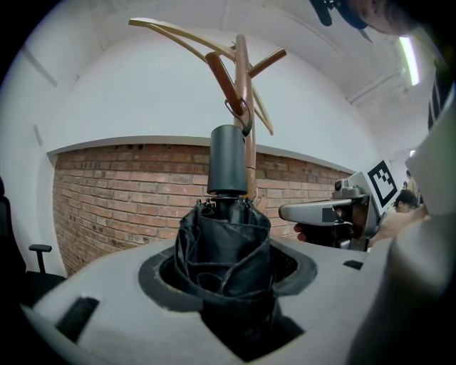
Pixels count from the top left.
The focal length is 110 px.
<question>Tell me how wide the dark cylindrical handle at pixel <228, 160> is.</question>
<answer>3.3 cm</answer>
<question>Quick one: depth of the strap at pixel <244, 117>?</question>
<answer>13.9 cm</answer>
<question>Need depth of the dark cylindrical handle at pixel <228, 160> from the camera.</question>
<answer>9.4 cm</answer>
